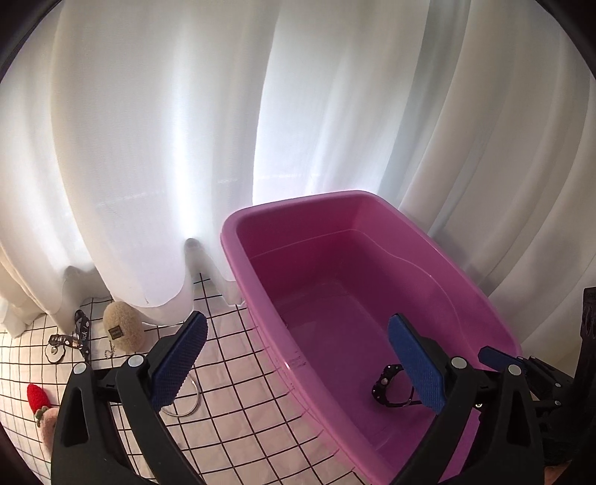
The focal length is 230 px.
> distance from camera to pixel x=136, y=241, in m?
The camera is 0.194 m from pixel x=136, y=241.
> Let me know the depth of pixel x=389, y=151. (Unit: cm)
31.7 cm from the camera.
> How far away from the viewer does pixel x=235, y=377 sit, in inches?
Roughly 11.0 in.
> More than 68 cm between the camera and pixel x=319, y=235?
No
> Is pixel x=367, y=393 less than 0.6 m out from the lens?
Yes
